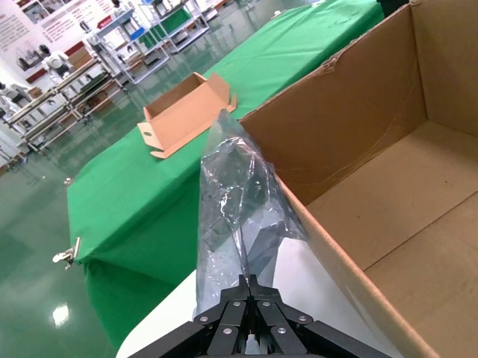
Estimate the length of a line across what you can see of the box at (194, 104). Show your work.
Real span ≈ 29.5 cm
Opposite edges: (144, 140), (226, 82)
Apparent span = √((226 - 144)² + (140 - 82)²) = 100 px
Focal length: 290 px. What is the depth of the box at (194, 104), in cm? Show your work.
Distance from the camera = focal length · real span / apparent span = 290 · 29.5 / 100 = 85.5 cm
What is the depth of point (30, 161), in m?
6.24
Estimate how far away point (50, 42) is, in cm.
674.7
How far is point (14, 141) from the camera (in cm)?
647.1
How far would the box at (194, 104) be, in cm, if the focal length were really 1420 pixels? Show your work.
Distance from the camera = focal length · real span / apparent span = 1420 · 29.5 / 100 = 418.9 cm
